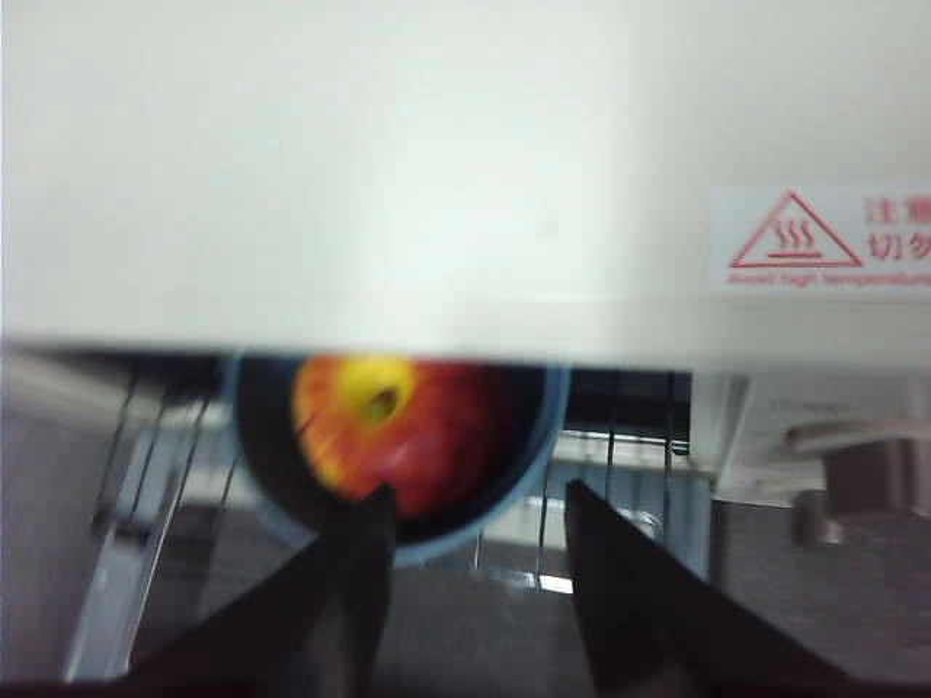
to reach the red warning triangle do the jaws go right? Reply YES or NO.

YES

to reach the apple do the jaws go right? Reply YES or NO.

NO

Determine the axial distance between the fingertips and the red warning triangle. I need it in cm. Just the number.

0.8

